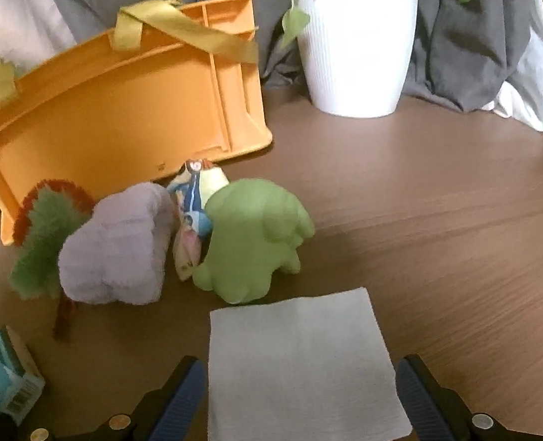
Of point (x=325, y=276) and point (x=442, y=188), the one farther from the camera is point (x=442, y=188).
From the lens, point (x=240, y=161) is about 27.0 cm away.
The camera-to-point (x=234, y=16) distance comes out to 18.6 cm.
